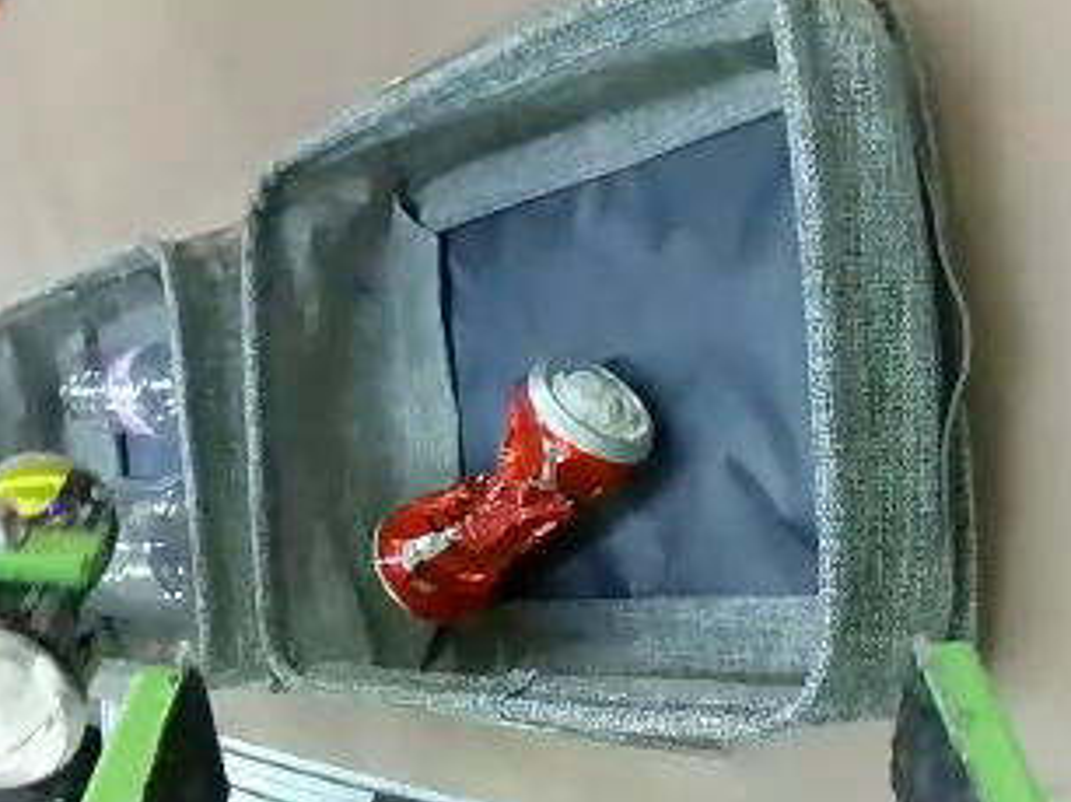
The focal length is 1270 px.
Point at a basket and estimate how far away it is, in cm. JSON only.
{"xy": [890, 369], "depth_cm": 33.3}
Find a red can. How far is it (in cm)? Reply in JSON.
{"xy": [516, 492], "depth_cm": 46.5}
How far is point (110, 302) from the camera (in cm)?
72.2
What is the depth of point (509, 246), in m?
0.521
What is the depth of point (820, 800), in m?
0.408
